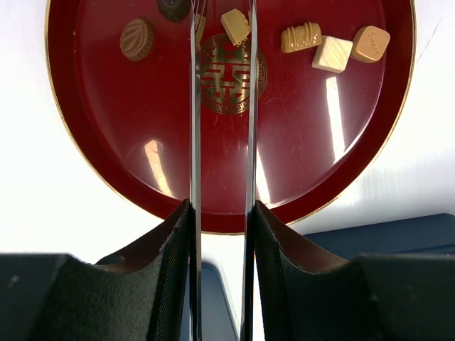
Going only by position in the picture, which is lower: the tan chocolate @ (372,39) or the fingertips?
In the picture, the fingertips appear lower than the tan chocolate @ (372,39).

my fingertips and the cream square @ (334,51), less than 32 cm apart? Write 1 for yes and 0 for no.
1

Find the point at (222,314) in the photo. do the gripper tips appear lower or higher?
The gripper tips are higher in the photo.

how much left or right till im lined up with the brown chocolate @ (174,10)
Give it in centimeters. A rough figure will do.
That's 4 cm left.

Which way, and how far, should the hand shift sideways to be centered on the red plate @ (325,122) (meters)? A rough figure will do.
Best guess: 0.10 m right.

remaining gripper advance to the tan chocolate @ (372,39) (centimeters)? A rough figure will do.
That'd be 15 cm.

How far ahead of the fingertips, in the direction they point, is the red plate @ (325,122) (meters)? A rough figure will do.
0.12 m ahead.

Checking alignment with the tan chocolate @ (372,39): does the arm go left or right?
Should be right.

